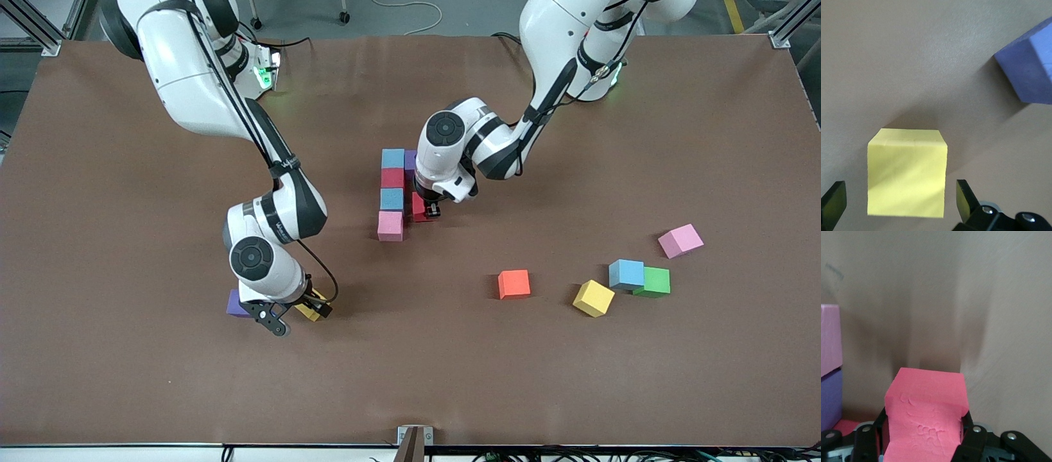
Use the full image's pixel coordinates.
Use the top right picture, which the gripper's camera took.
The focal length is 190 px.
<question>Operator here: in the gripper camera, should I jog up or down to aim at the yellow cube at (907, 172)? Answer in JSON.</question>
<answer>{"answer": "up"}</answer>
<question>What's the sideways correction so the jaws line up with the yellow cube at (907, 172) in inches? Answer in JSON. Positive means right.</question>
<answer>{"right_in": 0.2}</answer>
